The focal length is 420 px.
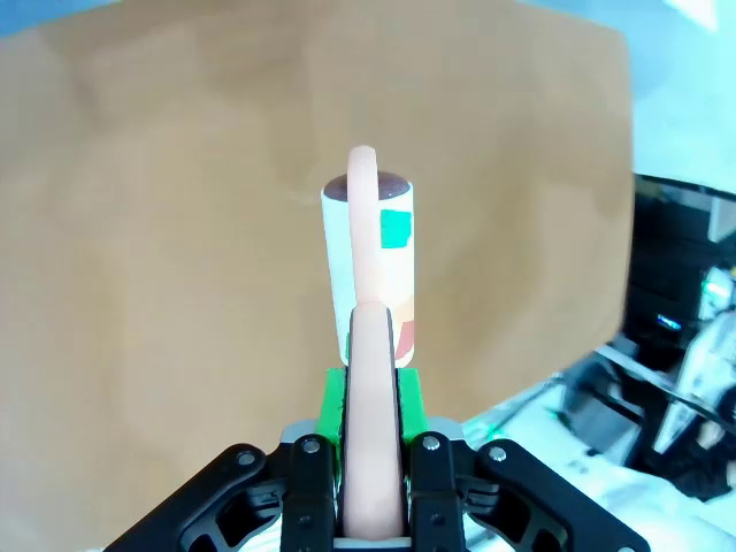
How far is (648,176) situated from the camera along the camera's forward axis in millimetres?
1135

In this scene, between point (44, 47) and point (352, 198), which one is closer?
point (352, 198)

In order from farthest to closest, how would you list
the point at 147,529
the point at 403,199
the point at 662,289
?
1. the point at 662,289
2. the point at 403,199
3. the point at 147,529

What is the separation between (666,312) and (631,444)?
39.78 inches

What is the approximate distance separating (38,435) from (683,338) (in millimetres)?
2622

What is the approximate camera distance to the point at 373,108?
1.279 ft

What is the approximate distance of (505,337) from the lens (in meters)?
0.583

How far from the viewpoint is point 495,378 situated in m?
0.601

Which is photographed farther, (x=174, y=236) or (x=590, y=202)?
(x=590, y=202)

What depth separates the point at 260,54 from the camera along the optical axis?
325mm

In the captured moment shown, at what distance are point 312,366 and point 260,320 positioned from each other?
83 mm

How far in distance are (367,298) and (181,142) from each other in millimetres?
260

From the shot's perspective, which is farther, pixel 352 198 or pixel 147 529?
pixel 352 198

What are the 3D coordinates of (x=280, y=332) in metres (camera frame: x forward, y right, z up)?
(0.422, -0.089, -0.052)

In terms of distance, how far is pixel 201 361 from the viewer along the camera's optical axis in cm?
39.2

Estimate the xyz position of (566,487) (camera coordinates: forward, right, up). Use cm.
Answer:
(8.4, 4.8, -4.9)

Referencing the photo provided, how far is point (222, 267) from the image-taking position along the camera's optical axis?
375 millimetres

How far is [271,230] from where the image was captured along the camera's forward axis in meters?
0.385

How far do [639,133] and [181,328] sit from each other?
4.407ft

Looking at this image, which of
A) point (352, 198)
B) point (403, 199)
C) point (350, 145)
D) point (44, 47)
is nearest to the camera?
point (352, 198)

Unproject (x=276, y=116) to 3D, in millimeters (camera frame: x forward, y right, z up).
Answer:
(352, -82, 150)

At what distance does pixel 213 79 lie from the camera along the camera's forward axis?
31.6 cm

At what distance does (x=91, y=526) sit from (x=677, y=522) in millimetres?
864
